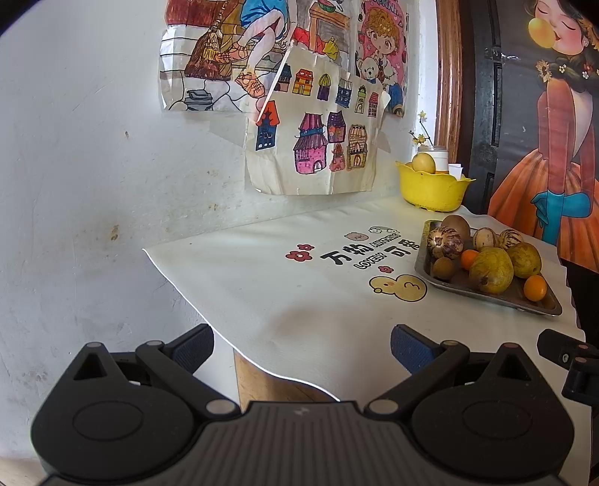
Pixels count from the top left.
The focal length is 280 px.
I need to know if the spot at pixel <131, 359> is closer than 4 cm to the camera. Yes or no? No.
Work out how far the spot at pixel <346, 225> is from the spot at pixel <157, 363>. The vector from the spot at pixel <346, 225> to the spot at pixel <157, 363> has a length of 42.8 cm.
Is the spot at pixel <157, 363> nearer than 4.4 cm to the camera or not? Yes or no? No.
What is the distance between the camera and the spot at pixel <148, 97>? The image puts the spot at pixel <148, 97> at a depth of 26.1 cm.
Between the spot at pixel <174, 174> and the spot at pixel <228, 203>, what's closest to the camera? Checking the spot at pixel <174, 174> against the spot at pixel <228, 203>, the one with less depth is the spot at pixel <174, 174>.
